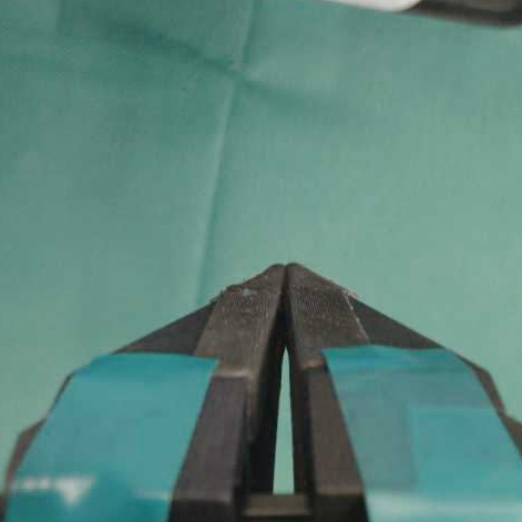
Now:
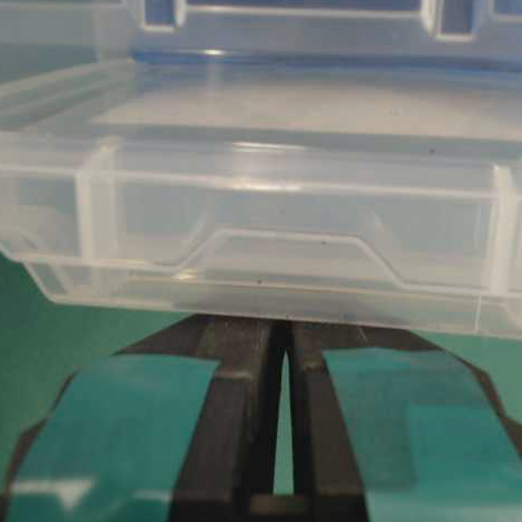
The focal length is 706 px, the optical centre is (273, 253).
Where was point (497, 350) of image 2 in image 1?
[393, 238]
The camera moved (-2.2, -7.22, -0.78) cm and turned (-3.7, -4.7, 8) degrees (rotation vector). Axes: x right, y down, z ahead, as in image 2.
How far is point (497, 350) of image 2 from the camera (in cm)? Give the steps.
In image 1: (393, 238)
Lens distortion: small
With the camera's turn undone = (393, 238) rotated by (3.7, 4.7, -8) degrees = (447, 171)
Shift in y = 171 - 350 = -179 px
Pixels from centre = 171 - 253 = -82 px
Depth = (focal length * move down - pixels from centre * move ahead) / shift = (706 * (-7.22) - (-82) * (-0.78)) / (-179) = (-5097.32 - 63.96) / (-179) = -5161.28 / (-179) = 28.8 cm
